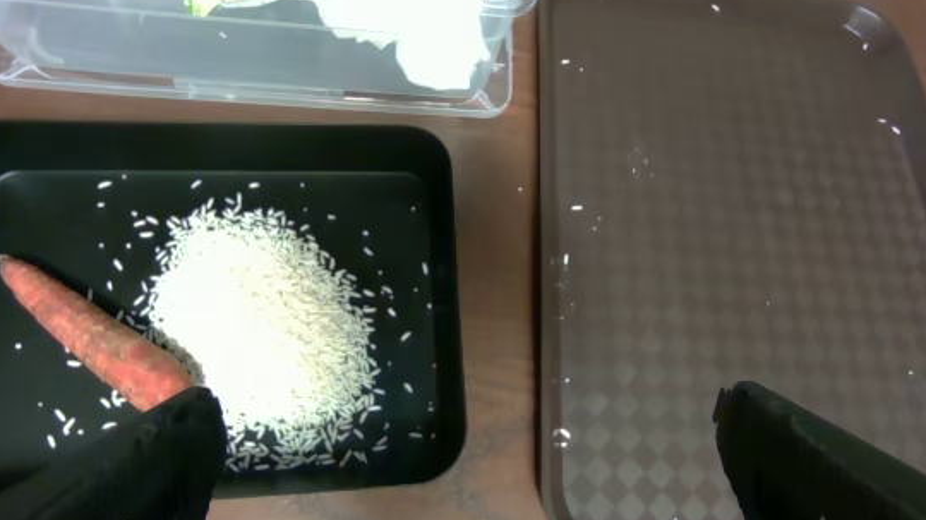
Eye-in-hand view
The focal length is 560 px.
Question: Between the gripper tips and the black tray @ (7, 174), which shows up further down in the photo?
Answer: In the photo, the gripper tips appear further down.

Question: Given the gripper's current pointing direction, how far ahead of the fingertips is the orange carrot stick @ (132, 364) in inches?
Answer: Around 5.3 inches to go.

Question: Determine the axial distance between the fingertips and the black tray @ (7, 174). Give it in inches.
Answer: Close to 8.9 inches.

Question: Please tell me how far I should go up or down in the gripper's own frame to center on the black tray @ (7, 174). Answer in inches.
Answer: The up/down move of the end effector in its own frame that lines it up with the black tray @ (7, 174) is 1.8 inches down.

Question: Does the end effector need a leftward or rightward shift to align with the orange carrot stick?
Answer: Going by the photo, left.

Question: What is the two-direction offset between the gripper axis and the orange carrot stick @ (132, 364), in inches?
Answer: You'd move 6.2 inches to the left and 4.2 inches down.

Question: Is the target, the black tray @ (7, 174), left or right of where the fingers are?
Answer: Should be left.

